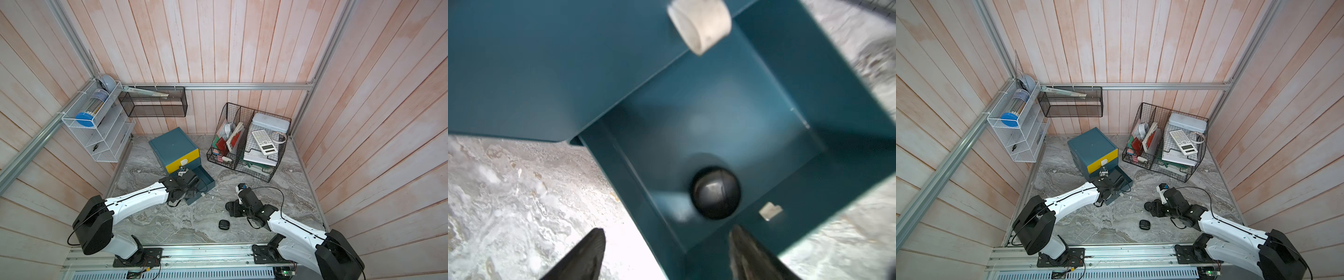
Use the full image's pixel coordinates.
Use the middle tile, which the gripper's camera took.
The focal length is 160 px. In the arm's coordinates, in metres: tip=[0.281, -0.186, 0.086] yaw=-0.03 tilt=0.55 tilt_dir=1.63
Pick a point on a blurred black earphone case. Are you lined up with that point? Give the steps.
Blurred black earphone case: pixel (715, 192)
Going straight down, the gripper lands at: (672, 199)
Error right in the picture: about 0.042 m
Error up in the picture: about 0.011 m
Picture right, in the arm's axes = (cos(yaw), sin(yaw)) = (cos(-0.03), sin(-0.03)) = (1.000, -0.030)
Picture up, in the arm's axes = (-sin(yaw), cos(yaw)) = (0.030, 1.000)
Move = error right * picture right + error up * picture up = 0.042 * (1.000, -0.030) + 0.011 * (0.030, 1.000) = (0.042, 0.010) m
New position = tip + move = (0.281, -0.186) + (0.042, 0.010) = (0.323, -0.176) m
Length of the move = sqrt(0.042^2 + 0.010^2) = 0.043 m
Lined up (within 0.02 m)? 0.043 >= 0.02, so no
